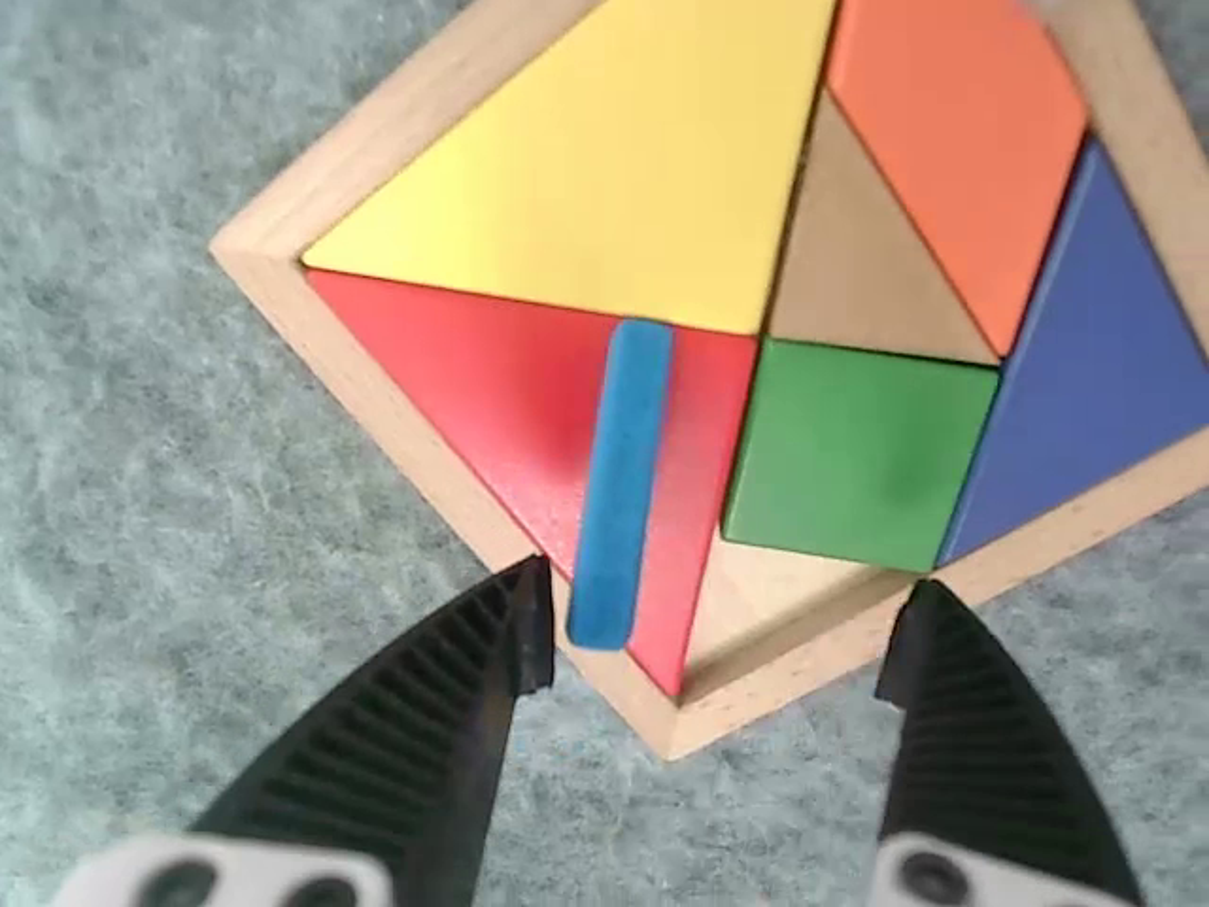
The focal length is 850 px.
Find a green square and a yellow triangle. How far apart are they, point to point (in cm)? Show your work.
Green square: pixel (858, 444), depth ≈ 14.7 cm
Yellow triangle: pixel (618, 180), depth ≈ 13.3 cm
Gap in the image plane ≈ 5.8 cm
Depth gap = 14.7 - 13.3 = 1.4 cm
Distance = √(gap in the image plane² + depth gap²) = √(5.8² + 1.4²) = 6.0 cm
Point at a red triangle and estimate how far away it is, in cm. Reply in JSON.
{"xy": [501, 373], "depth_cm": 14.6}
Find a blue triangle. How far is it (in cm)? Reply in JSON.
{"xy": [1106, 373], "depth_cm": 13.9}
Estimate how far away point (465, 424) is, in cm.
15.1
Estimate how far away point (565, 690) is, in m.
0.173
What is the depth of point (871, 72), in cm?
12.5
